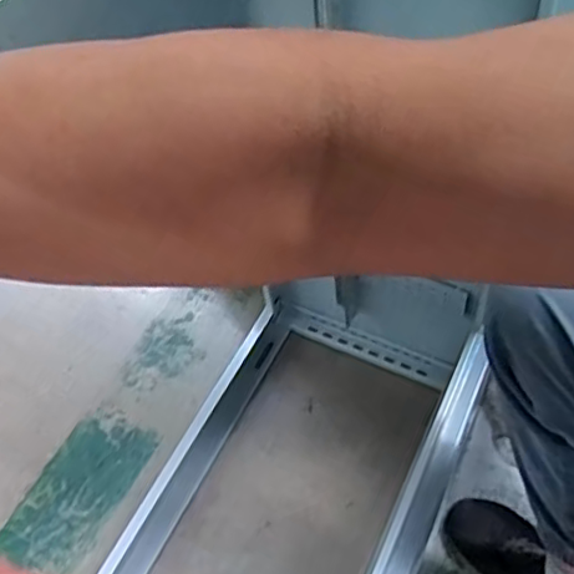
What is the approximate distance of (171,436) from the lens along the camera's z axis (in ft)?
3.894

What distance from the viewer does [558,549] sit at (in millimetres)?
838

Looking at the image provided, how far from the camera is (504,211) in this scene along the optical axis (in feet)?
0.693

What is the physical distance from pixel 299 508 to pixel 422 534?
0.257m

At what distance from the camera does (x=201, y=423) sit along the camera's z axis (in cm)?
113.3

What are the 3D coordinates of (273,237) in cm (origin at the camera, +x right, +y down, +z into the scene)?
(-0.5, -1.7, 23.8)

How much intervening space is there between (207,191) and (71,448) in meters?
1.066

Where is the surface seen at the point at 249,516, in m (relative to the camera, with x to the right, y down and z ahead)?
(-0.057, 0.344, 1.107)

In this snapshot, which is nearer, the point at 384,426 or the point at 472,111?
the point at 472,111

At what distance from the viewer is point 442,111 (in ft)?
0.688

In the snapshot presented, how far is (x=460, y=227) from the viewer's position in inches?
8.75

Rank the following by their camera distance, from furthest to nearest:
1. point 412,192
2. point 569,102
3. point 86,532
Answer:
point 86,532 > point 412,192 > point 569,102

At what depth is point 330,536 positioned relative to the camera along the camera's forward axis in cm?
107.7

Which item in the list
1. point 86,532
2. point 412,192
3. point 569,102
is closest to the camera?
point 569,102

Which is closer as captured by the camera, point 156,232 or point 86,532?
point 156,232

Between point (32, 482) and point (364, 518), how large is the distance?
539mm

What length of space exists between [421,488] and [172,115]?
2.580 feet

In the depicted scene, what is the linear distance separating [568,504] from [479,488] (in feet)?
1.051

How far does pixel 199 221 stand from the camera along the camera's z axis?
0.230m

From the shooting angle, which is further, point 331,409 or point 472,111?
point 331,409

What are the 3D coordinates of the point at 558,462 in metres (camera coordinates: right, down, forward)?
(0.289, 0.185, 0.767)

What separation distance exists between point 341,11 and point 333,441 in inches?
28.01

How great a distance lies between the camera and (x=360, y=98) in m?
0.215
